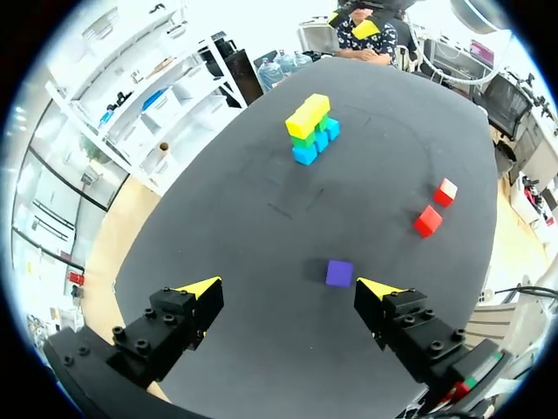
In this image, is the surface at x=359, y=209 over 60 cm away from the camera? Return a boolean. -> false
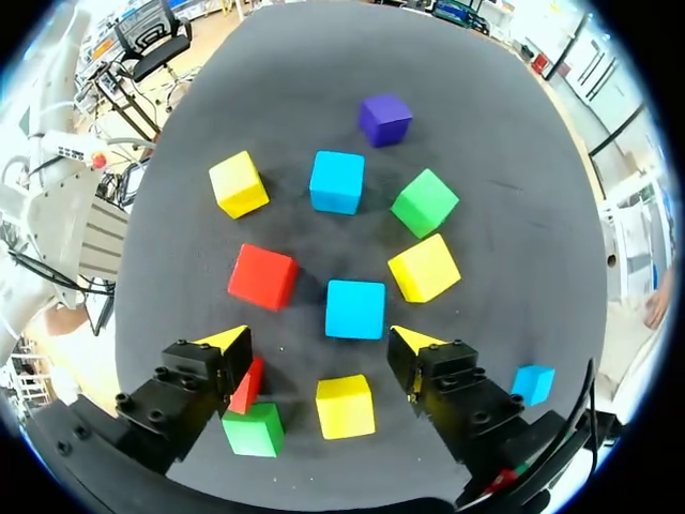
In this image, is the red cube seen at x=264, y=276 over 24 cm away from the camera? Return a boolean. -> false
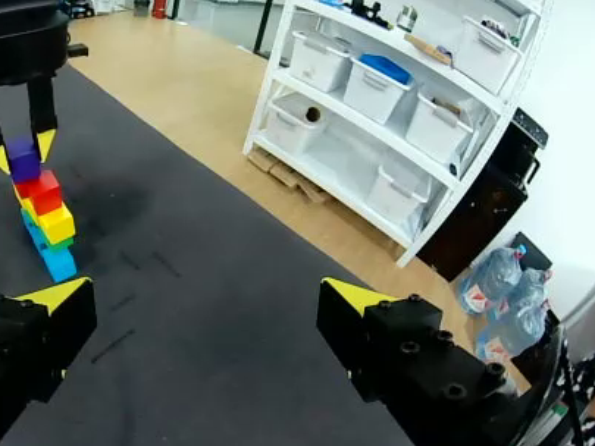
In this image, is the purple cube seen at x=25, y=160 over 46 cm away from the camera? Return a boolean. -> false
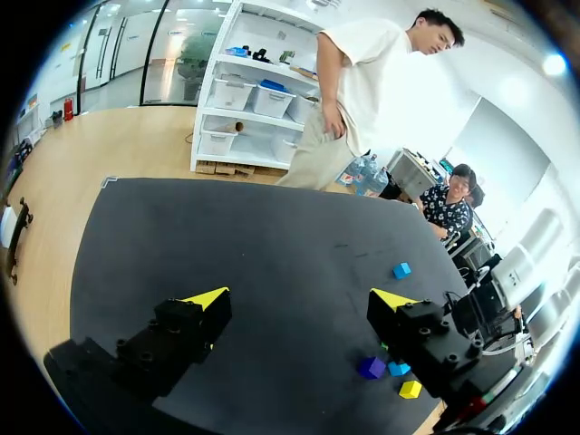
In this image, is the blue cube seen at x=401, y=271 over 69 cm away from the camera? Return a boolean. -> false
